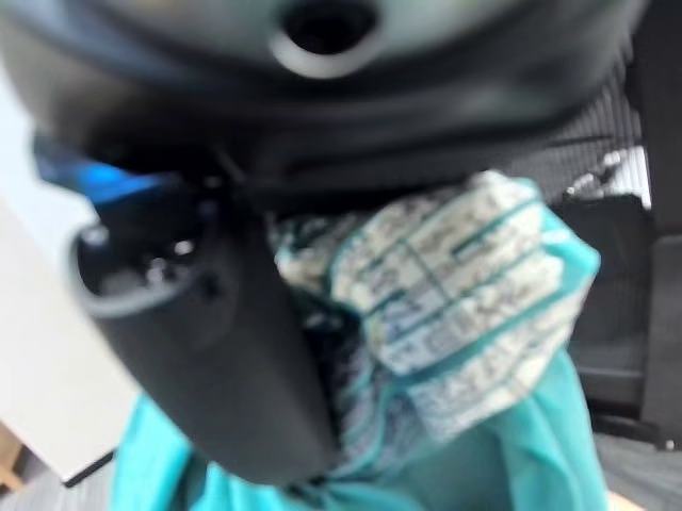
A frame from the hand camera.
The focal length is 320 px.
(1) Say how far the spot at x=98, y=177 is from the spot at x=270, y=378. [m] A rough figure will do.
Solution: 0.06 metres
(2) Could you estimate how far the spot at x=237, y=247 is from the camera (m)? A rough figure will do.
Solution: 0.07 metres
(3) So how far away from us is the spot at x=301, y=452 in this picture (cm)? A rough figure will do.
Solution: 10 centimetres
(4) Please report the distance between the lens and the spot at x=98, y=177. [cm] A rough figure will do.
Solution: 6 centimetres
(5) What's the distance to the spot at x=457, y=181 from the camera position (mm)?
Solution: 75 millimetres
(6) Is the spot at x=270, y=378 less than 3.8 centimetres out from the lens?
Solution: nope
